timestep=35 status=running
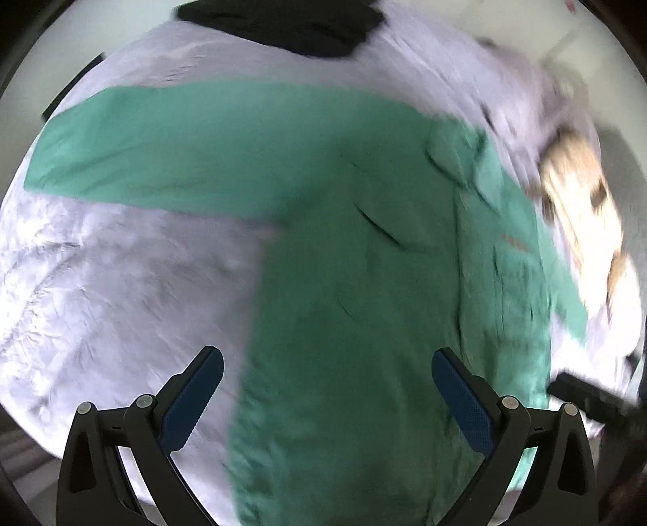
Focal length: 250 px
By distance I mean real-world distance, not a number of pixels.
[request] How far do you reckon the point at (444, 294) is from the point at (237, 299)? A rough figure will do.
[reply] about 8 inches
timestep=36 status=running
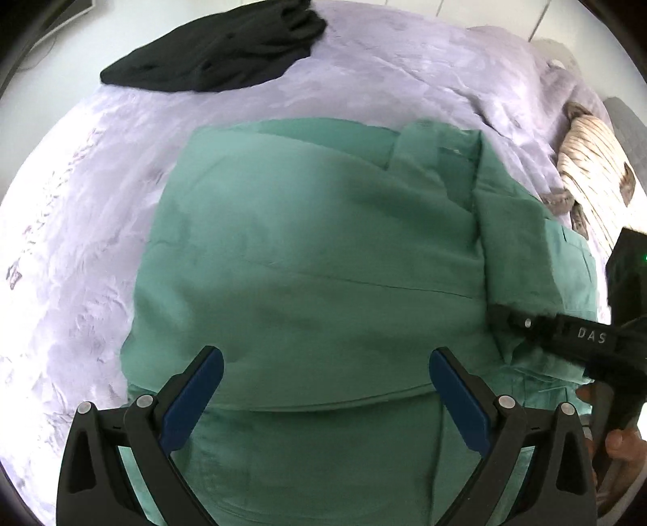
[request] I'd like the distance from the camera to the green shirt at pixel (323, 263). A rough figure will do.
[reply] about 6 inches
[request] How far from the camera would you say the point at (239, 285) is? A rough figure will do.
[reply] about 6 inches
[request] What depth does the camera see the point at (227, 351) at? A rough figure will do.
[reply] about 5 inches
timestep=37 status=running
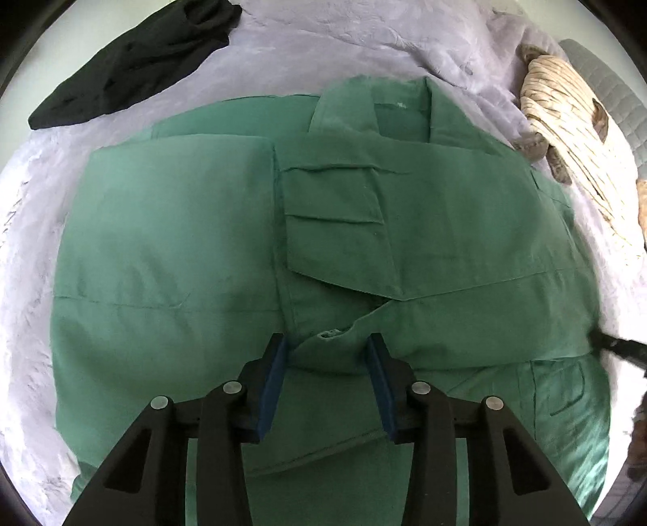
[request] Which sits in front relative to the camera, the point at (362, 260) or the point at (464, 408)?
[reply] the point at (464, 408)
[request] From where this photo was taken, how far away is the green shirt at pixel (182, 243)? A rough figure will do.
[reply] about 5 inches
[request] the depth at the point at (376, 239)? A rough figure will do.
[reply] about 6 inches
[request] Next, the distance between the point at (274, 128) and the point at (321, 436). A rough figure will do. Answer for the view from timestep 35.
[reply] about 12 inches
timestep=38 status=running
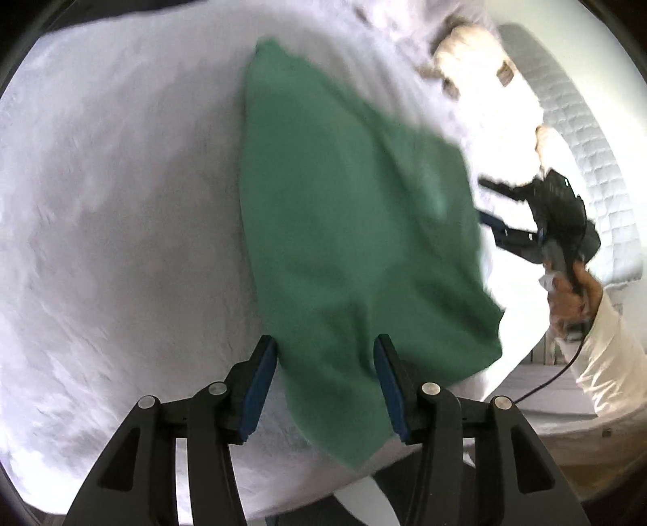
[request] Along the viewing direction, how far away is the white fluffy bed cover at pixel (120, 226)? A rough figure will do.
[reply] about 5 inches
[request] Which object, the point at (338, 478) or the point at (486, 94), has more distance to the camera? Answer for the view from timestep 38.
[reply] the point at (486, 94)
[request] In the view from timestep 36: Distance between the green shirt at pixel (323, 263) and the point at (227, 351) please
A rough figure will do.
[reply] about 3 inches
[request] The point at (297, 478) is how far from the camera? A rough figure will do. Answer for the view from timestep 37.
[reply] about 4 inches
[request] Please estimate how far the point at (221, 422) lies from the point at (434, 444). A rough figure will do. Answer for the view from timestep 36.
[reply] about 5 inches
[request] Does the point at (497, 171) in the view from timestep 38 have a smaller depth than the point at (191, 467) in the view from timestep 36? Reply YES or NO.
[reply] NO
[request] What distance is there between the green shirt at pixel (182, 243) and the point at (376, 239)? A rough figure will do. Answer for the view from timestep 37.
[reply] about 5 inches
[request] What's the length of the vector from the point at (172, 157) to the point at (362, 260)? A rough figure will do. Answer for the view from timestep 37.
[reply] about 6 inches
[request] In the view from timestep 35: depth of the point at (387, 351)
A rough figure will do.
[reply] about 9 inches
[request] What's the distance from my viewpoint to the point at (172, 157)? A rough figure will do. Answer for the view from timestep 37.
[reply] about 6 inches
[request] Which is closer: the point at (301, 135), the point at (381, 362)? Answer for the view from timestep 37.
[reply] the point at (381, 362)
